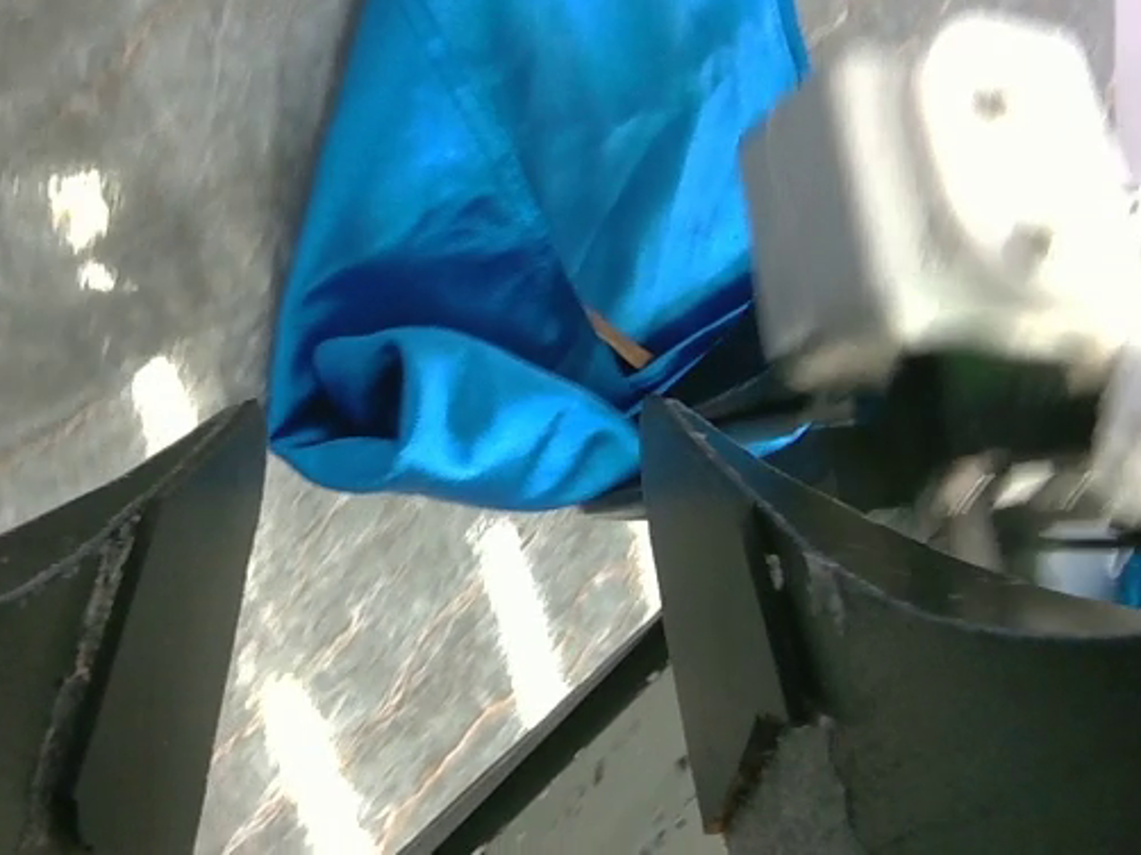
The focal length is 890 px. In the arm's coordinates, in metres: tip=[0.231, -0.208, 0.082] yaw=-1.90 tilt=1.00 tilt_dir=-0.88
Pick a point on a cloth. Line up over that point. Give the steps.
Cloth: pixel (576, 26)
Spot straight below the gripper: (246, 371)
Gap right in the picture ≈ 0.105 m
Gap up in the picture ≈ 0.093 m
Picture right, in the arm's axes = (cos(yaw), sin(yaw)) = (cos(-1.90), sin(-1.90)) = (-0.323, -0.946)
Picture up, in the arm's axes = (-sin(yaw), cos(yaw)) = (0.946, -0.323)
Move = gap right * picture right + gap up * picture up = 0.105 * (-0.323, -0.946) + 0.093 * (0.946, -0.323) = (0.054, -0.129) m
New position = tip + move = (0.231, -0.208) + (0.054, -0.129) = (0.285, -0.337) m
Length of the move = sqrt(0.054^2 + (-0.129)^2) = 0.140 m
Lined up to begin with (within 0.02 m)? 0.140 >= 0.02, so no
